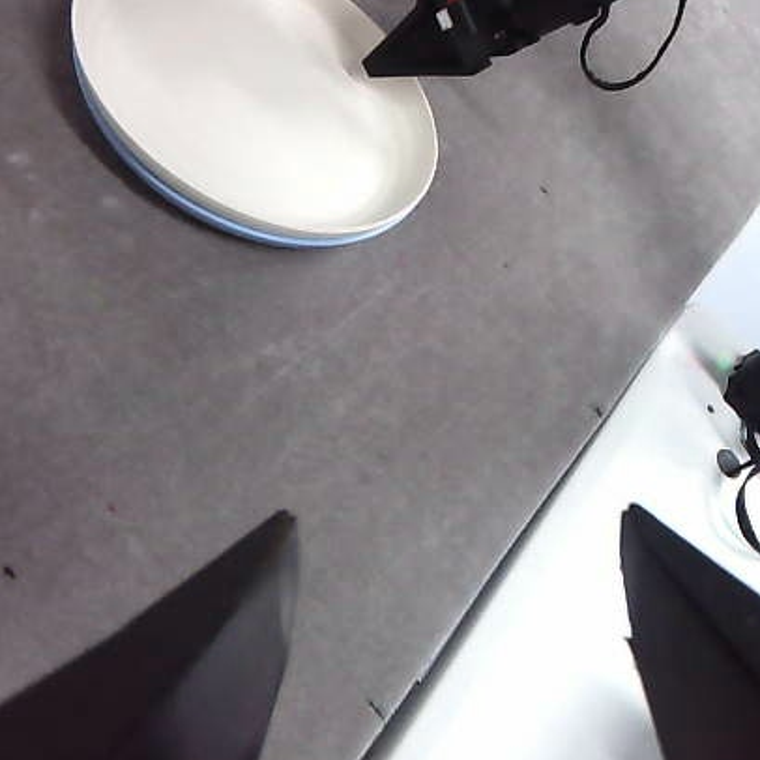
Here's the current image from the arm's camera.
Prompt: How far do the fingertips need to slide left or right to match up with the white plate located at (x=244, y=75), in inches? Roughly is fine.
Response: 5 inches to the left

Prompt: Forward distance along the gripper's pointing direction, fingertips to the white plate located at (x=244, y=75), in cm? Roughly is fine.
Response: approx. 40 centimetres

